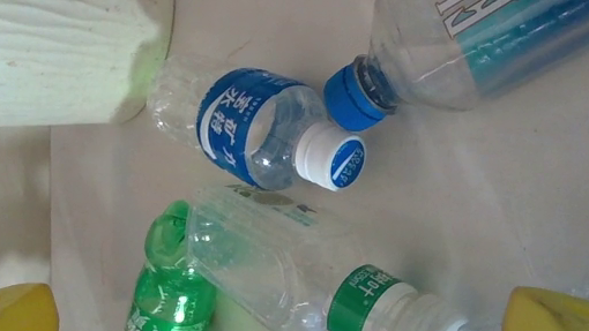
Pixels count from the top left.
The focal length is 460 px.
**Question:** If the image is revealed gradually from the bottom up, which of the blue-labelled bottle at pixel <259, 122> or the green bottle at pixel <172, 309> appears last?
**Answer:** the blue-labelled bottle

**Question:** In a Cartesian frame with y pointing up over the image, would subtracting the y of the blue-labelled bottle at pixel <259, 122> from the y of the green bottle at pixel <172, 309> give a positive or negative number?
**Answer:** negative

